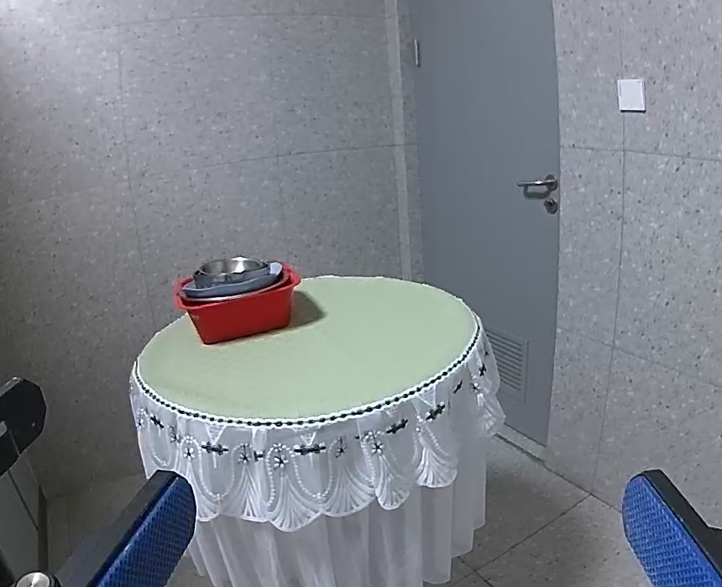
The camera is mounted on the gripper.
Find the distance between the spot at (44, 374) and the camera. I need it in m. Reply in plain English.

I'd say 1.87 meters.

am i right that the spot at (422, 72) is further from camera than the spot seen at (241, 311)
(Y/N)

Y

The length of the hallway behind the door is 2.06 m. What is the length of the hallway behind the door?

The hallway behind the door is 2.06 m long.

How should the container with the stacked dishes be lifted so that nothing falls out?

Keep it level, gripping it firmly

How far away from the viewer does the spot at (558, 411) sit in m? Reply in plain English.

Somewhere near 1.64 meters.

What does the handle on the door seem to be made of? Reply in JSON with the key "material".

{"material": "metal"}

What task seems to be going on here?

A gripper seems to be getting ready to handle the stacked dishes or their container on the table.

